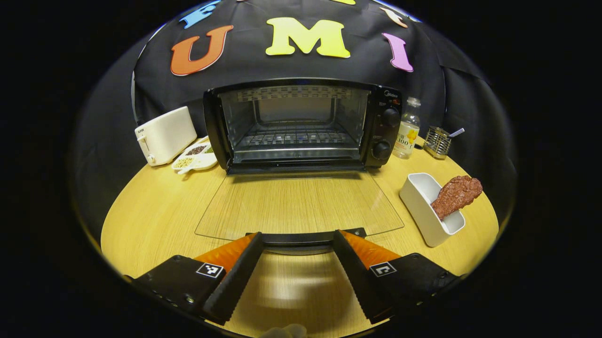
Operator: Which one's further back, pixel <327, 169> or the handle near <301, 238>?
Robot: pixel <327, 169>
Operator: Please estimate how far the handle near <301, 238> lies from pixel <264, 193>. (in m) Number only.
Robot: 0.129
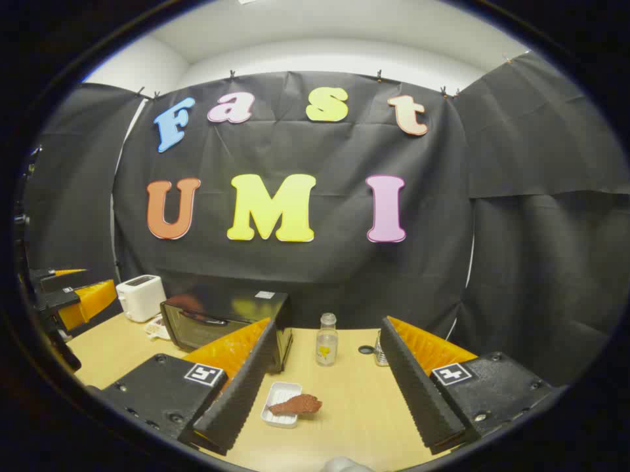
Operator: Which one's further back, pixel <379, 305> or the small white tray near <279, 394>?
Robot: pixel <379, 305>
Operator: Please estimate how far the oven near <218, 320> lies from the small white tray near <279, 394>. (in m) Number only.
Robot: 0.252
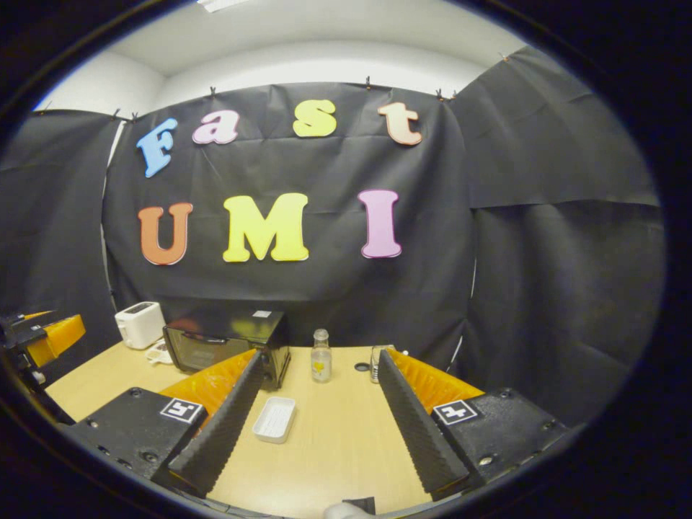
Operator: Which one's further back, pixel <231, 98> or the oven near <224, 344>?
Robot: pixel <231, 98>
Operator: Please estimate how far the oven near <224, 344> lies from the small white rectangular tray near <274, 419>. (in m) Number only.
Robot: 0.256
